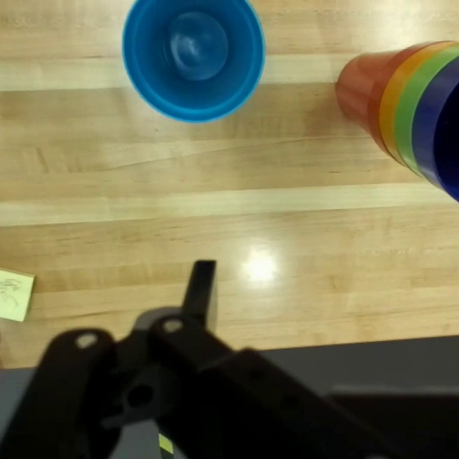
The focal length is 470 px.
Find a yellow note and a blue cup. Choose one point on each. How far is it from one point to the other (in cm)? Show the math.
Yellow note: at (4, 287), depth ≈ 48.7 cm
Blue cup: at (192, 39), depth ≈ 42.3 cm
Difference in the image plane ≈ 30.9 cm
Depth difference = 48.7 − 42.3 = 6.4 cm
Straight-line distance = √(difference in the image plane² + depth difference²) = √(30.9² + 6.4²) = 31.6 cm
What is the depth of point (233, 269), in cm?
52.1
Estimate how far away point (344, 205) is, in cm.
50.6
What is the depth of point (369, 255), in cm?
53.3
